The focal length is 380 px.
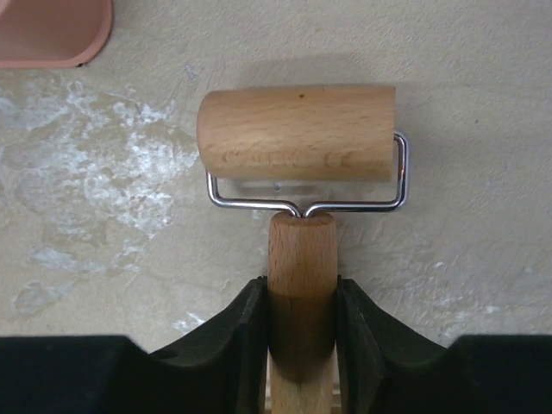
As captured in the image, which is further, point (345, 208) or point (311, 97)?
point (345, 208)

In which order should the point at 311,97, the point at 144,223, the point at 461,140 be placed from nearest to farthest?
the point at 311,97 < the point at 461,140 < the point at 144,223

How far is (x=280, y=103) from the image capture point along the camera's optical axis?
0.115 meters

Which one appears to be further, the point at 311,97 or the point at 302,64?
the point at 302,64

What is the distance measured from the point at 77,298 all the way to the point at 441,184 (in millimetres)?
161

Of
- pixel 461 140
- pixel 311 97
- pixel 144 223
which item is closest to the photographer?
pixel 311 97

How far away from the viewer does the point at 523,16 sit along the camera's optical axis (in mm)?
124

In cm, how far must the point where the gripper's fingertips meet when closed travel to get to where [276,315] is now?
2.5

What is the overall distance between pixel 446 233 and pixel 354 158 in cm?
5.9

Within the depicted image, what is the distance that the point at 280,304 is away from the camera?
0.125 metres

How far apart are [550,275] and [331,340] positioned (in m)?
0.094

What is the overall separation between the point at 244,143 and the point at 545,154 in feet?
0.367

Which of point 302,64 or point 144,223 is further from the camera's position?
point 144,223

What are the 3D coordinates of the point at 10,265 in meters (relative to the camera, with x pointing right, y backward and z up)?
(-0.115, -0.171, -0.025)

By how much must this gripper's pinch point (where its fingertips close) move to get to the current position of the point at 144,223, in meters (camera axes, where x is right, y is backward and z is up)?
(-0.065, -0.011, 0.021)

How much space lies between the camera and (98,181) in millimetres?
158

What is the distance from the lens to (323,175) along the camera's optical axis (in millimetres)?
119

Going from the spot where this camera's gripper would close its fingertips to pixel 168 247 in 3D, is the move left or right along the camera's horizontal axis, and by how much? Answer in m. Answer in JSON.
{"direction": "left", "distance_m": 0.056}

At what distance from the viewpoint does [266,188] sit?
0.149 m

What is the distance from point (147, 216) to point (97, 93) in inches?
1.99

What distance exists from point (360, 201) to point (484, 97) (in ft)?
0.194

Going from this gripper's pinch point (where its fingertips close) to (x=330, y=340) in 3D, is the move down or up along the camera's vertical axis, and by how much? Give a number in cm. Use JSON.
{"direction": "down", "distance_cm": 1.8}

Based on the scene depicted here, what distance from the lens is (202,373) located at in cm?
4.8

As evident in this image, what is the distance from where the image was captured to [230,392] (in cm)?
6.2

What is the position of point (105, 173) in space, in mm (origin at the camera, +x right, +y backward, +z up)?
(-68, -157, 13)

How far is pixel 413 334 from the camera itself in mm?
82

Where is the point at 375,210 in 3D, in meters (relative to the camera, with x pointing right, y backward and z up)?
(0.037, -0.135, -0.001)
